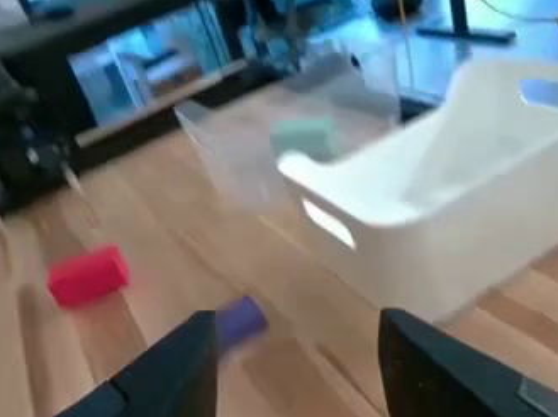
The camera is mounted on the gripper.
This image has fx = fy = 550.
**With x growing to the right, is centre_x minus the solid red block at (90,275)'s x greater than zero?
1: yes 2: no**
1: yes

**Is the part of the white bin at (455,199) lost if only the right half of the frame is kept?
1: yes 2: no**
2: no

